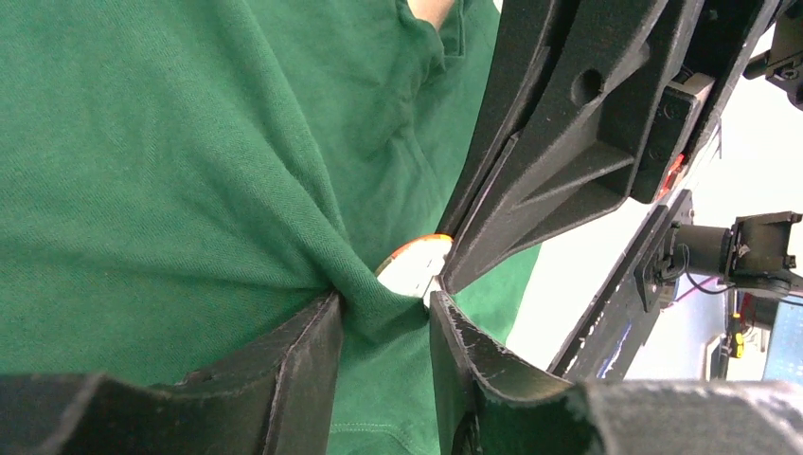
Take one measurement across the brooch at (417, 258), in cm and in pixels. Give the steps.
True size ≈ 2.2 cm
Opposite edges: (402, 293), (428, 235)
Size in the image = √((428 − 402)² + (293 − 235)²) = 64 px
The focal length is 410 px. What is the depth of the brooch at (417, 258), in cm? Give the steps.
Distance from the camera = focal length × true size ÷ size in the image = 410 × 2.2 ÷ 64 = 14.1 cm
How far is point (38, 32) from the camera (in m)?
0.12
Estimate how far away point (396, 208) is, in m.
0.21
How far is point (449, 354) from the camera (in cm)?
9.1
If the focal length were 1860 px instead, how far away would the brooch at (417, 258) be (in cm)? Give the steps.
Distance from the camera = focal length × true size ÷ size in the image = 1860 × 2.2 ÷ 64 = 63.9 cm
